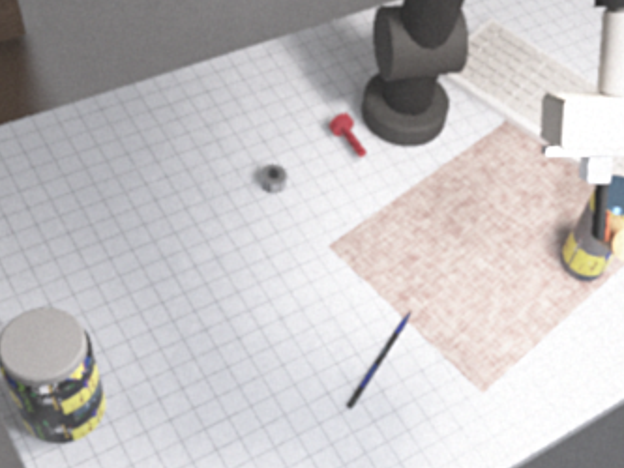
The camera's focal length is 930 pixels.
### Would the spot at 606,102 be farther from the viewpoint than the jar located at 51,375?
no

### please estimate depth for the cylinder located at 623,240
(in m)
~0.637m

### Along the viewing direction, how far away is the spot at 411,128? (in m)
~1.082m

### depth from camera for the spot at 490,64
(in m)
~1.177m

### Distance between the spot at 531,49 and the cylinder located at 623,240 please
(in m)
~0.617m

### From the camera's point of view, is the spot at 531,49 more than 3m away?
no

### How much distance separates the camera from the spot at 358,141? (in m)
~1.085m

